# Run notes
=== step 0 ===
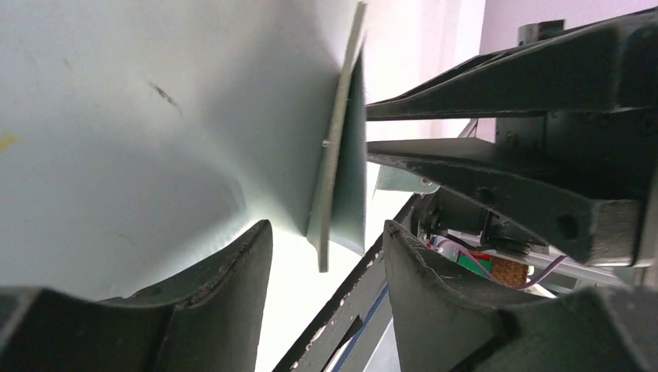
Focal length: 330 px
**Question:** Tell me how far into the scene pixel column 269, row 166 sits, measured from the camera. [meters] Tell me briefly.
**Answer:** 0.162 meters, roughly.

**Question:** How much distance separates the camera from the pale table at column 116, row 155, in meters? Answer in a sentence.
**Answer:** The depth is 0.100 meters.

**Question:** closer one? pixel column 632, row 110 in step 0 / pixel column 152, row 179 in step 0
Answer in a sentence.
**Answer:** Pretty sure it's pixel column 632, row 110 in step 0.

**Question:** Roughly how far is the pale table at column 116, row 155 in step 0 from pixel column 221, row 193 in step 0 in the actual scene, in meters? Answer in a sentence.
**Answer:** It's about 0.045 meters.

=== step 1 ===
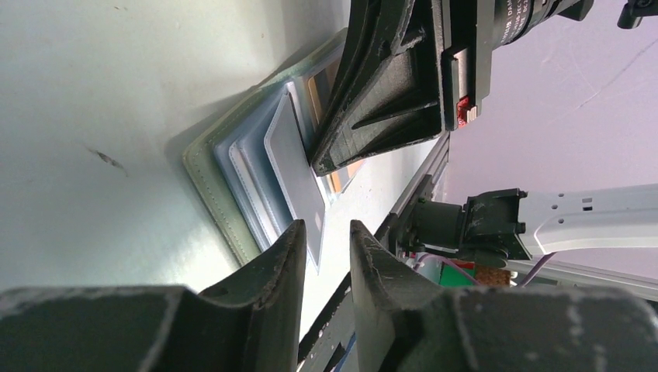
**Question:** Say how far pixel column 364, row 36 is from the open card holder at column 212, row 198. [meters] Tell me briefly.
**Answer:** About 0.113 meters.

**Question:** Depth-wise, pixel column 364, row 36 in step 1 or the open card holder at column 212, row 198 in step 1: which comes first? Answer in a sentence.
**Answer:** I'd say the open card holder at column 212, row 198 in step 1.

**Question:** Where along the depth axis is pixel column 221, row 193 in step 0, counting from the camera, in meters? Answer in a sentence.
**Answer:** It's 0.139 meters away.

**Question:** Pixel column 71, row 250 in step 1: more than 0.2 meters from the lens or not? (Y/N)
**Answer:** N.

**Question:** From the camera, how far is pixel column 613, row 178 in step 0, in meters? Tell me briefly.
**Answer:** Somewhere near 0.098 meters.

